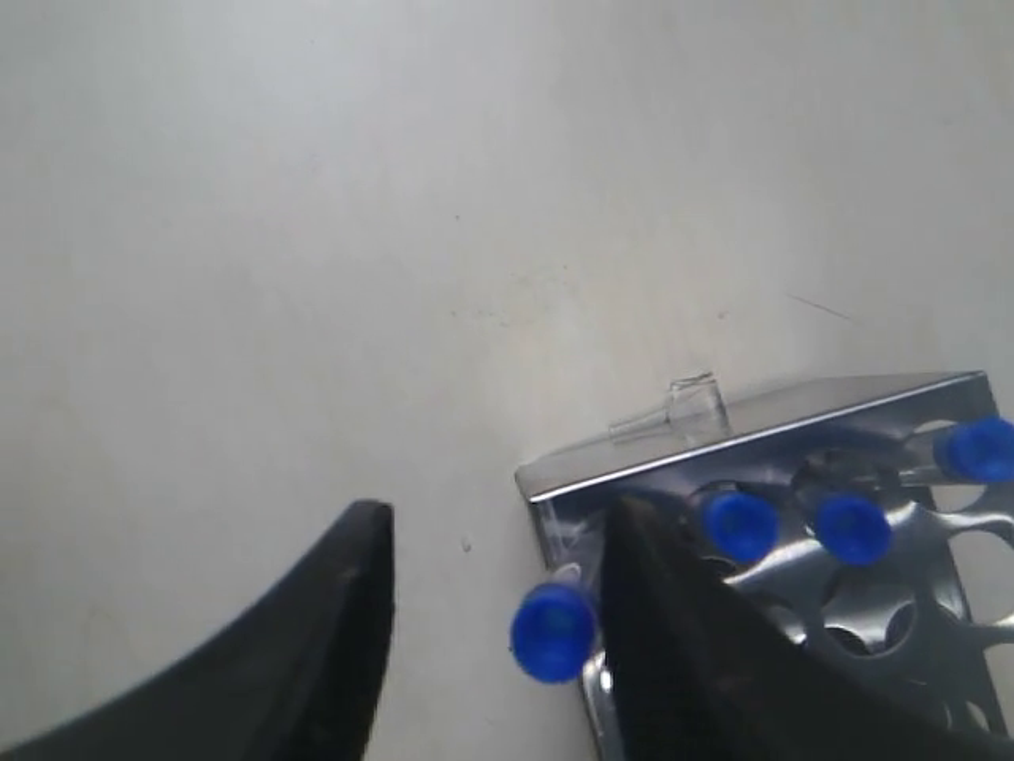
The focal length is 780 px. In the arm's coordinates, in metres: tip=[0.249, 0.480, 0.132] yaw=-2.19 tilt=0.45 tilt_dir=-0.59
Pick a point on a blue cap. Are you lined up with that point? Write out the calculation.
Blue cap: pixel (850, 527)
Where the gripper would land: (498, 482)
Gap right in the image ≈ 0.066 m
Gap up in the image ≈ 0.003 m
Image right, in the arm's axes = (cos(yaw), sin(yaw)) = (cos(-2.19), sin(-2.19)) = (-0.580, -0.814)
Image up, in the arm's axes = (-sin(yaw), cos(yaw)) = (0.814, -0.580)
Move = gap right · image right + gap up · image up = 0.066 · (-0.580, -0.814) + 0.003 · (0.814, -0.580) = (-0.036, -0.055) m
New position = tip + move = (0.249, 0.480) + (-0.036, -0.055) = (0.213, 0.425) m
Distance to move = √((-0.036)² + (-0.055)²) = 0.066 m
Lined up (within 0.02 m)? 0.066 ≥ 0.02, so no
